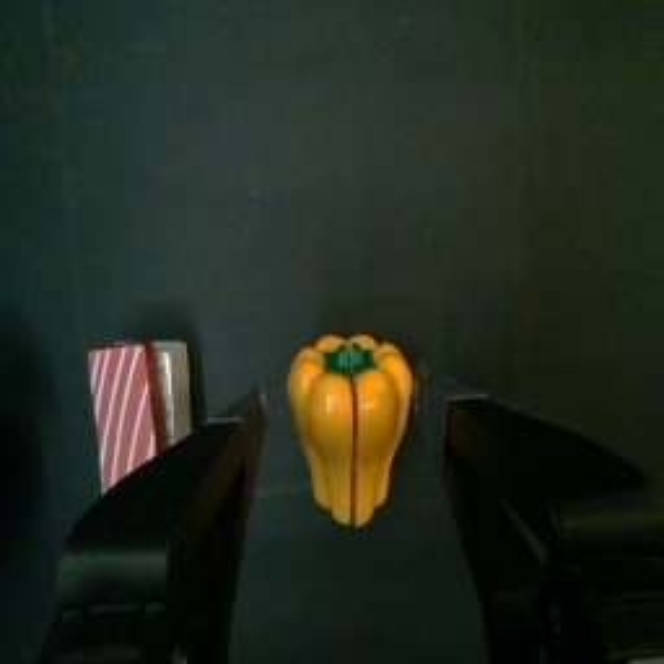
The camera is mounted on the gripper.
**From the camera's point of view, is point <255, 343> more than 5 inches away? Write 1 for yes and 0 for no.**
1

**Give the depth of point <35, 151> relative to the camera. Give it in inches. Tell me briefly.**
Approximately 7.9 inches.

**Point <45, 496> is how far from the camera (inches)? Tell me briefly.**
It's about 8.6 inches away.

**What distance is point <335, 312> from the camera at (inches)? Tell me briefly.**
The camera is 8.1 inches from point <335, 312>.

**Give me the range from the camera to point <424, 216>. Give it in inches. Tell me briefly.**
It's 7.9 inches away.

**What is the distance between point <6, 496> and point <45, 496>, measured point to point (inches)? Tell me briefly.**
Somewhere around 0.8 inches.

